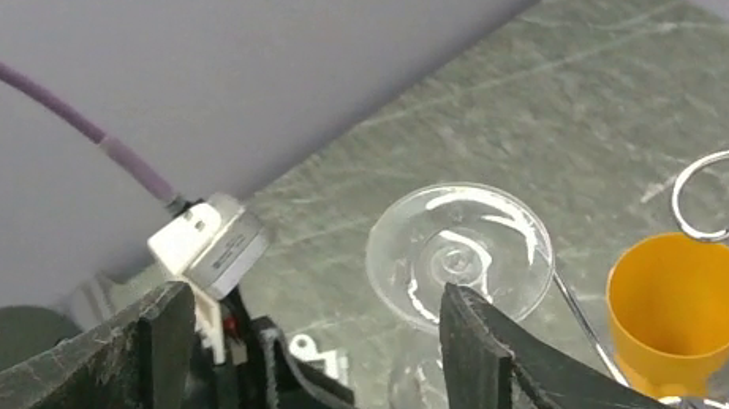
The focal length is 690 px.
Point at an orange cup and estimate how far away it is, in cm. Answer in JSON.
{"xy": [680, 278], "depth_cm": 45.3}
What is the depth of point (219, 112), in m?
0.697
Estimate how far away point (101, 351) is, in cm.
10.0
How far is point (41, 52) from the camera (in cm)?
56.6
